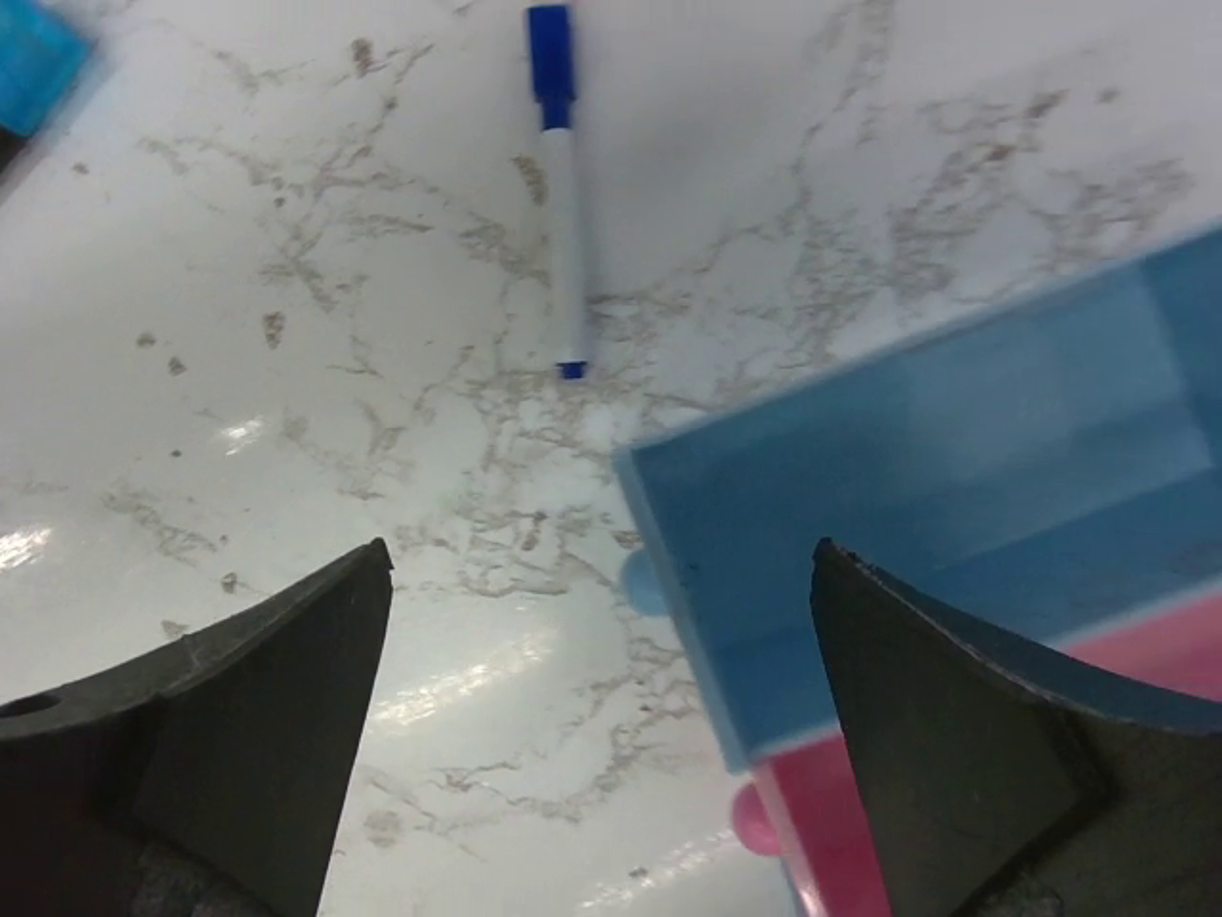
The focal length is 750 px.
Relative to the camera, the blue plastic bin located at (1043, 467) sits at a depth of 22.6cm.
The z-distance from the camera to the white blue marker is 20.8cm.
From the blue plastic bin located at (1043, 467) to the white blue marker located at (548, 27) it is 19.4cm.
